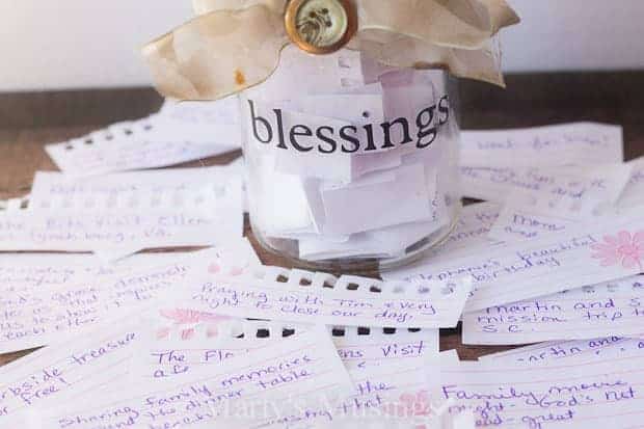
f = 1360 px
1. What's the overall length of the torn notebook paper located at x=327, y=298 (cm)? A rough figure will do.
13
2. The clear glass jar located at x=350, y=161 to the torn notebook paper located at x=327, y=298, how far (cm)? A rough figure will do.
6
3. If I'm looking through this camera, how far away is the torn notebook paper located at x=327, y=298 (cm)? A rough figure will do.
60
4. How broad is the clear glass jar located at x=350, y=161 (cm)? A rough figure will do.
10
